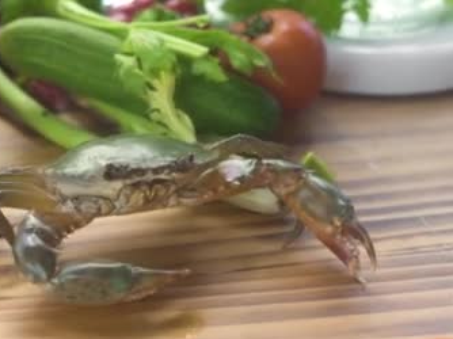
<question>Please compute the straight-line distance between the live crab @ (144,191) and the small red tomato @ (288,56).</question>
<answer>21 centimetres</answer>
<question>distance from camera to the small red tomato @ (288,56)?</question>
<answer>119 centimetres</answer>
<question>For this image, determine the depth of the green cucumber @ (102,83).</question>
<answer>119 centimetres</answer>
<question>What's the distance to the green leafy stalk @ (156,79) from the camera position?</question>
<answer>112 centimetres</answer>
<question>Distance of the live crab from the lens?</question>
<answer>103 centimetres</answer>
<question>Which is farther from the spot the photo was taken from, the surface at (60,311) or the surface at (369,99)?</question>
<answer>the surface at (369,99)</answer>
